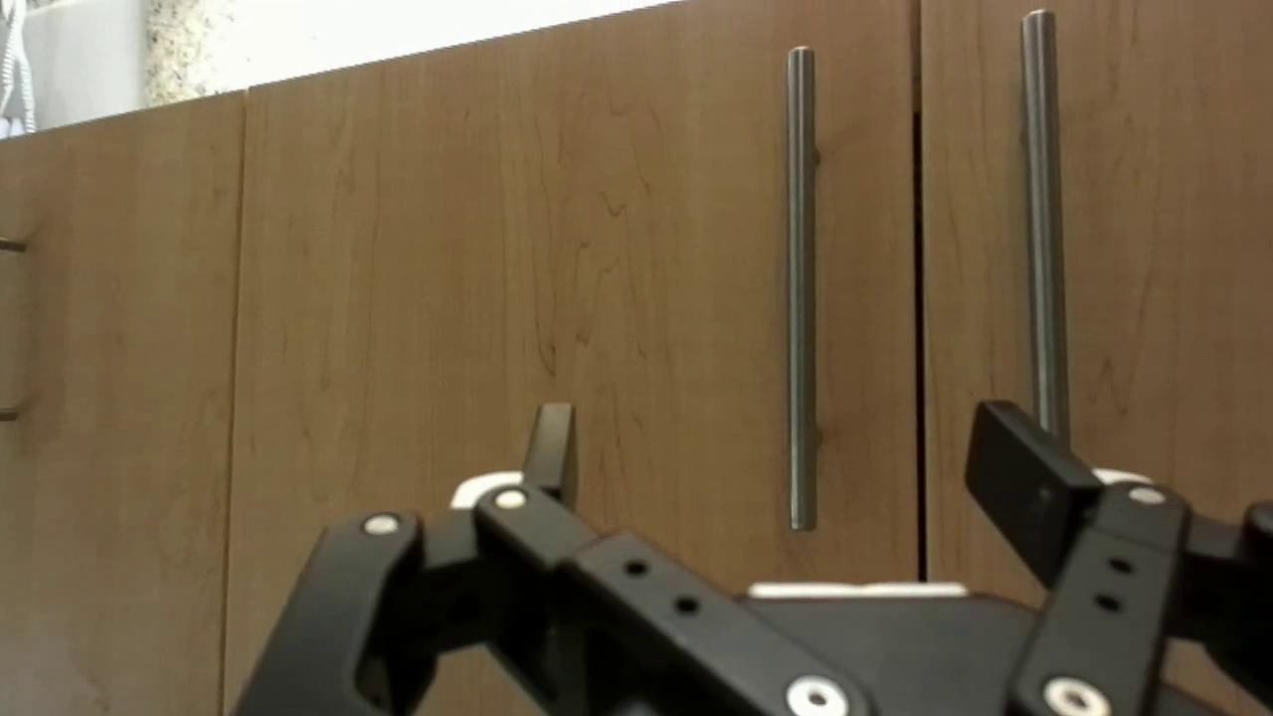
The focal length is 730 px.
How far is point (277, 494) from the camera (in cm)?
44.0
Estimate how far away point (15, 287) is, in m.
0.56
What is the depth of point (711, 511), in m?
0.33
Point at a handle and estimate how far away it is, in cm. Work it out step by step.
Position in the image: (803, 289)
Edge pixels: (802, 47), (802, 531)
Size in pixels = 531 - 47 = 484 px
True size ~ 20.8 cm
Distance from the camera = focal length * true size / size in pixels = 730 * 20.8 / 484 = 31.4 cm
